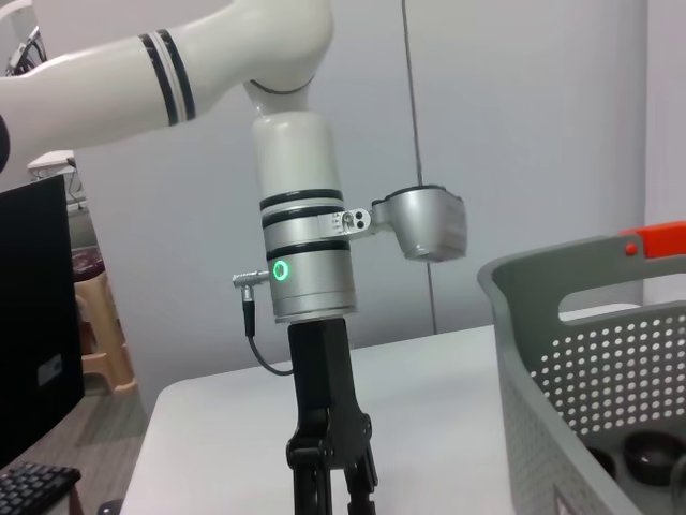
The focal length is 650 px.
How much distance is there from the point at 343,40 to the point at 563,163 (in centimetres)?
29.2

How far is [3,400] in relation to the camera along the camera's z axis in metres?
0.834

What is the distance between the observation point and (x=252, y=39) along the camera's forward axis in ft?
1.277

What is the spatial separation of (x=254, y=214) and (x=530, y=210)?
33.0cm

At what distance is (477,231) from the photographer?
790 millimetres

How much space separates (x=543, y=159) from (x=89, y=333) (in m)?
2.014

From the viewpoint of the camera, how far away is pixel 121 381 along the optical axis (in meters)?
2.321

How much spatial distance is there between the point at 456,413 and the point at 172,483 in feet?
0.876

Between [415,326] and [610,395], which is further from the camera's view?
[415,326]

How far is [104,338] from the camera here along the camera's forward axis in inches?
89.90

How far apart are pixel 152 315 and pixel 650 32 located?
652 millimetres

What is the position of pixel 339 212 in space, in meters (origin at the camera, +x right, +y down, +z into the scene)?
(-0.007, -0.032, 0.418)

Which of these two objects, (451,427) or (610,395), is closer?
(610,395)

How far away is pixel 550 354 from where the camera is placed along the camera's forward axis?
48.4cm

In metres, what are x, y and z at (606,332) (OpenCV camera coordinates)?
(0.192, 0.053, 0.491)

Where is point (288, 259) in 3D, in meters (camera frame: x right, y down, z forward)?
(-0.039, -0.002, 0.415)

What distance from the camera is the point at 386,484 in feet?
1.769

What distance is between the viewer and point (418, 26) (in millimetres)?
707

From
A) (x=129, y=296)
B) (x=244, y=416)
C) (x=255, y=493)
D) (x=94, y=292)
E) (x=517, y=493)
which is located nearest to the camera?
(x=517, y=493)

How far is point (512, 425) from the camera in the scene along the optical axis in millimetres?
417

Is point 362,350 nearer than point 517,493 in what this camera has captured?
No

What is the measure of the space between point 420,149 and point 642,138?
25.6 cm

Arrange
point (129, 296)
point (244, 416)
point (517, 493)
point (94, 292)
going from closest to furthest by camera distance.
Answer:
point (517, 493)
point (244, 416)
point (129, 296)
point (94, 292)
